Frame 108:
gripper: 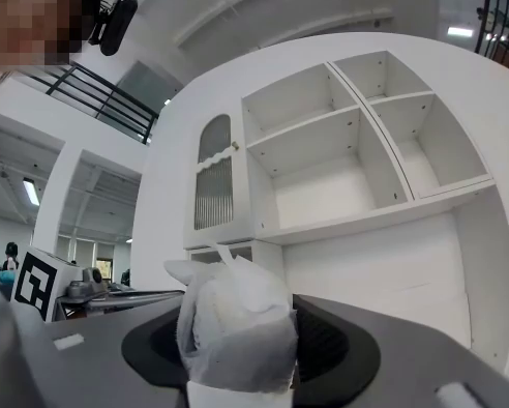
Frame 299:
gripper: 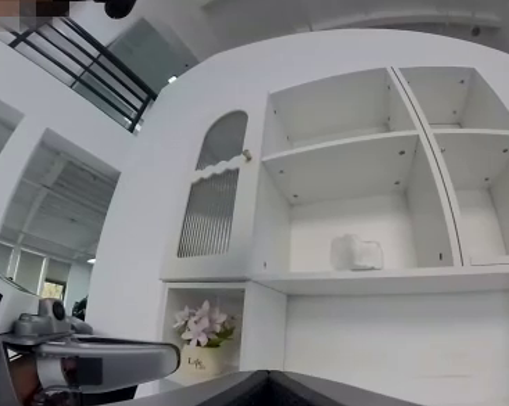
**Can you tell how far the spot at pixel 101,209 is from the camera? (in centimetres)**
It's about 281.6 centimetres away.

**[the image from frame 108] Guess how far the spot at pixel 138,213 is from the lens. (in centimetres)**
It's roughly 146.9 centimetres from the lens.

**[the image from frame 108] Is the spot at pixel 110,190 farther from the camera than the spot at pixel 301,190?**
yes

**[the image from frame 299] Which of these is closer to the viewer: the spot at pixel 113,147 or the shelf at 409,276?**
The shelf at 409,276 is nearer the lens.

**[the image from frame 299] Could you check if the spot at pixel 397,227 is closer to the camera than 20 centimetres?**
no

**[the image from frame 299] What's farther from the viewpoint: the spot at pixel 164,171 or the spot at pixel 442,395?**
Looks like the spot at pixel 164,171.

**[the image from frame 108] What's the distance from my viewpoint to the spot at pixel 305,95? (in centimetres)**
64.9 centimetres or so.

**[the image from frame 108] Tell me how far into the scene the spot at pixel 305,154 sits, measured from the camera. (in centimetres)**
Looks like 58.6 centimetres.

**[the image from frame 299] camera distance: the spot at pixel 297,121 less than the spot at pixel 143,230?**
yes

